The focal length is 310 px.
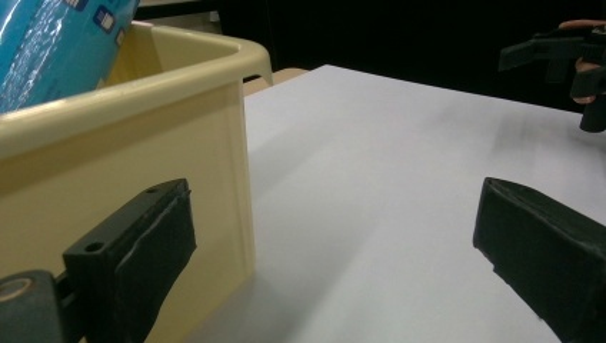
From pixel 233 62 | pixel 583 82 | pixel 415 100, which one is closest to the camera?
pixel 233 62

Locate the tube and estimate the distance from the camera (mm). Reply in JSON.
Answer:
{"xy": [57, 43], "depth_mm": 155}

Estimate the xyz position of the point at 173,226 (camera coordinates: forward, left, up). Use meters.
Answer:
(0.080, 0.033, -0.014)

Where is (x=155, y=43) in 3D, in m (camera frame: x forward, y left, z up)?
(0.193, 0.093, 0.080)

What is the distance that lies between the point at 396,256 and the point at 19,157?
0.737ft

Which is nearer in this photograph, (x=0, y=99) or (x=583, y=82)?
(x=0, y=99)

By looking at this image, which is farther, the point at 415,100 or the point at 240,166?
the point at 415,100

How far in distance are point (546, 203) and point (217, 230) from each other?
14.9cm

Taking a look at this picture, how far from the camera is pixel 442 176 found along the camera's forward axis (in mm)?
326

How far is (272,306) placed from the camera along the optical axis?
0.20 metres

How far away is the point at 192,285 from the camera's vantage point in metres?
0.18

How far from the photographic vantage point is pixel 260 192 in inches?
11.91

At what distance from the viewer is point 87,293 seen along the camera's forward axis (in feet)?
0.19

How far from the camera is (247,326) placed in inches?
7.52

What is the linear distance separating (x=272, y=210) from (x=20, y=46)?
195 mm

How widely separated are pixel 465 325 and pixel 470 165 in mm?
203

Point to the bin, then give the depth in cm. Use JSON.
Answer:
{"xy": [135, 129], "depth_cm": 11.2}

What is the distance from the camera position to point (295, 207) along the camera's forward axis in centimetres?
28.3

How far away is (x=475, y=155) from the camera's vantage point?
1.186 feet
